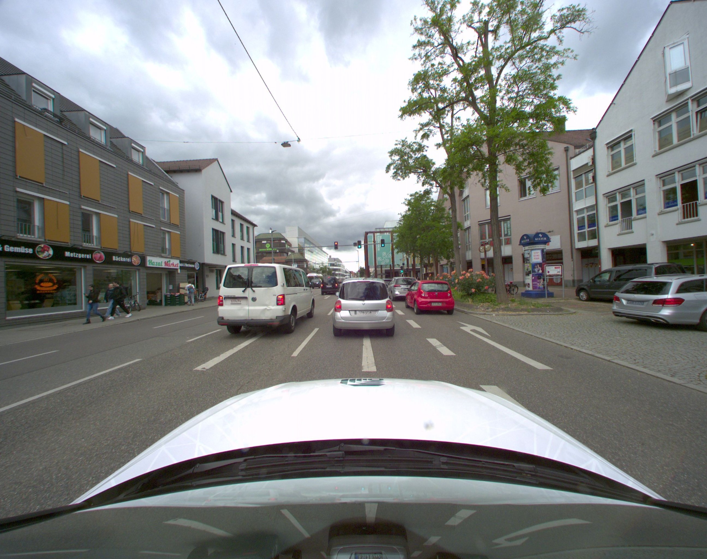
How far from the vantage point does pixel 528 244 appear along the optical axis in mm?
17071

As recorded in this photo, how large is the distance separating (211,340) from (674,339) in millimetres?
11102

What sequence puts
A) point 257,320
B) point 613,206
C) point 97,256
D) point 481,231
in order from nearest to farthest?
point 257,320, point 97,256, point 613,206, point 481,231

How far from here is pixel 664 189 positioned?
15390 millimetres

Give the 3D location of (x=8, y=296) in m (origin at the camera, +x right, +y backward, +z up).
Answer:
(-13.60, -10.29, -0.69)

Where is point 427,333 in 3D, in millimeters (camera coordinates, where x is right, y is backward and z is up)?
(1900, -7264, -1511)

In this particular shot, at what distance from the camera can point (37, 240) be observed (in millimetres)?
11229

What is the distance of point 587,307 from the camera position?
12.0 meters

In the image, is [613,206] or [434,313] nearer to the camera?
[434,313]

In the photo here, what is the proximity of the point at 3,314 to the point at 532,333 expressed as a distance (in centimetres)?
1842

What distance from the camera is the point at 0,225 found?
10141 mm

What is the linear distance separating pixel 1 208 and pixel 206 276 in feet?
60.3

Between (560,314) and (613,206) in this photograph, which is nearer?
(560,314)

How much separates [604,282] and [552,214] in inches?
532

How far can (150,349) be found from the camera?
603 centimetres

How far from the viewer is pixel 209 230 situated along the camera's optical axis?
24491mm

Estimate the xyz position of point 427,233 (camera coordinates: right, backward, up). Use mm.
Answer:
(5745, -22147, 3668)

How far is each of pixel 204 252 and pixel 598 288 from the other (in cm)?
2796

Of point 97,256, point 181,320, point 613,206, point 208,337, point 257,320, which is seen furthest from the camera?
point 613,206

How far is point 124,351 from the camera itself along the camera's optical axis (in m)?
5.82

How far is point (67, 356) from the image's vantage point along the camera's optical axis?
5.73 metres

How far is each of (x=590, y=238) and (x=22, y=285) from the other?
3964 centimetres

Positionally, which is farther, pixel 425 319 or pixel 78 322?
pixel 78 322
